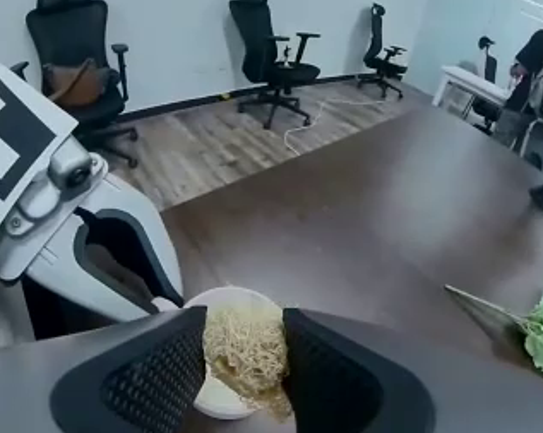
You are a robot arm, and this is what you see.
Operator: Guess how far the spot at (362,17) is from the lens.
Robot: 2.63 meters
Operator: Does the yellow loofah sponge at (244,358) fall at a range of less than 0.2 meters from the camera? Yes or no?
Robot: Yes
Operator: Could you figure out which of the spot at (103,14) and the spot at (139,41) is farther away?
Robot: The spot at (139,41)
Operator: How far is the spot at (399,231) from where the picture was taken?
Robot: 0.38 meters
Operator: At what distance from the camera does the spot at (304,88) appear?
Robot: 2.83 meters
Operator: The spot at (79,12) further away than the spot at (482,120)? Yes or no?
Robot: No
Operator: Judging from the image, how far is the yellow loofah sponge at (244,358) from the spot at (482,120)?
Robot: 4.15 meters
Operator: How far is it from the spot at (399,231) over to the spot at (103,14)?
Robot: 1.87 meters
